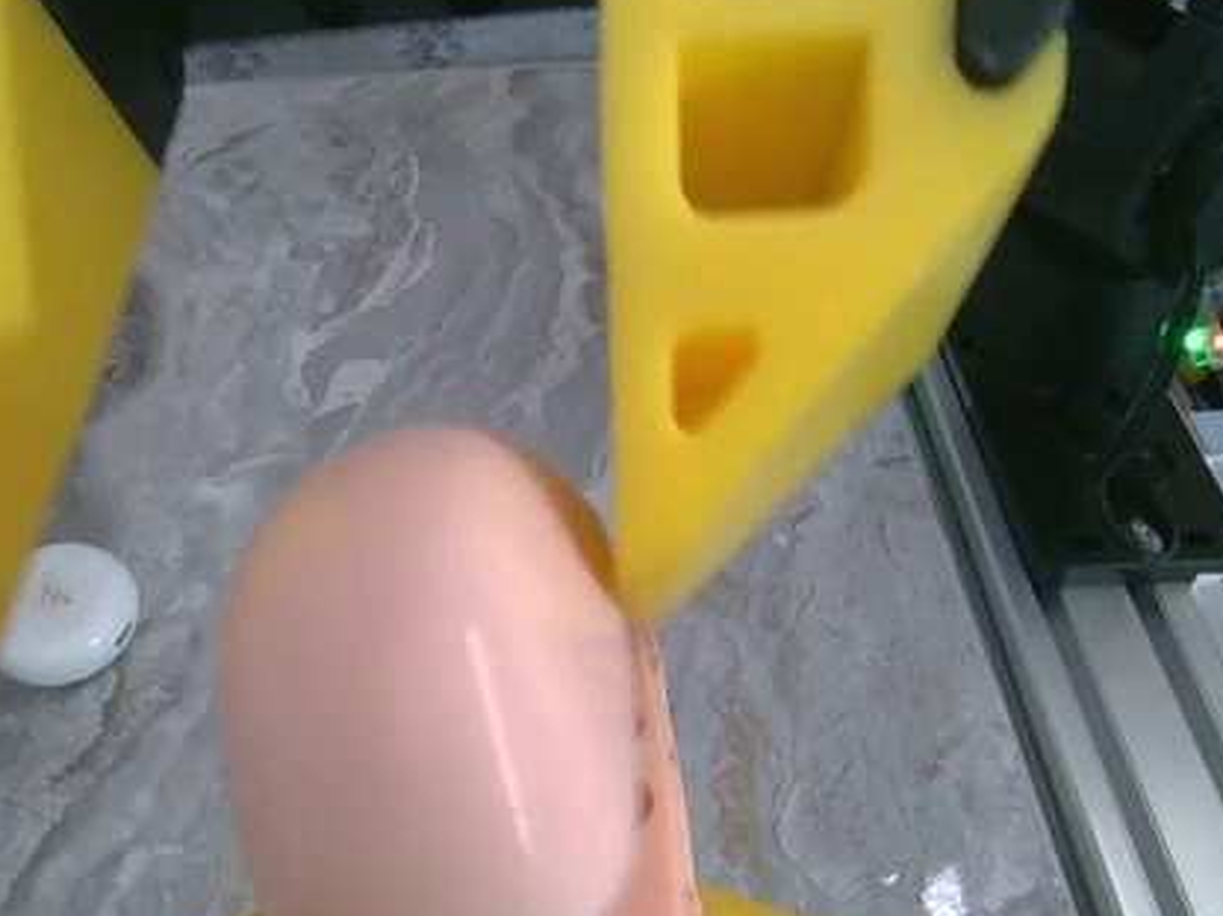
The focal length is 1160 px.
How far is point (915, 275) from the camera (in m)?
0.065
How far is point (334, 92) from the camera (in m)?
0.580
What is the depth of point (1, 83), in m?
0.092
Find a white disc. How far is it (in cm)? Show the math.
Position in the image: (81, 605)
Endpoints: (42, 685), (102, 551)
Size in pixels = √((102 - 42)² + (685 - 551)²) = 147 px
True size ≈ 4.6 cm
Depth = focal length × true size / size in pixels = 1160 × 4.6 / 147 = 36.3 cm
